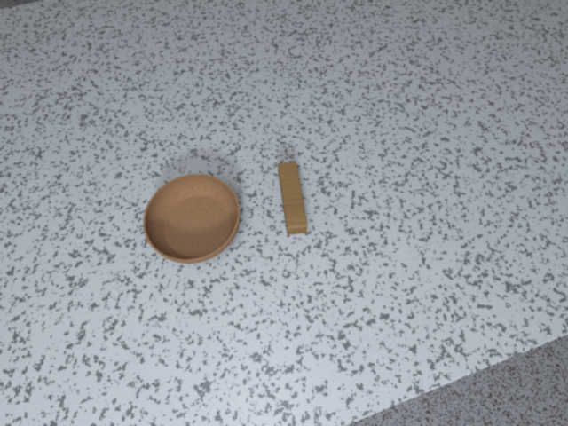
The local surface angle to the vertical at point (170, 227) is 90 degrees.
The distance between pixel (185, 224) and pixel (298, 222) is 10.9 cm.
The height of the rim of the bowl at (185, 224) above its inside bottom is 2.2 cm.
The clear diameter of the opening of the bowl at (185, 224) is 8.4 cm.
